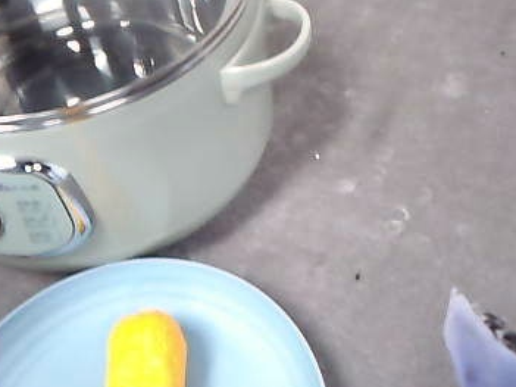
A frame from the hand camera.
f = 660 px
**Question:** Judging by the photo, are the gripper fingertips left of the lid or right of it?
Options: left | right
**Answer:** right

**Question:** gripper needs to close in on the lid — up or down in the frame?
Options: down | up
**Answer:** up

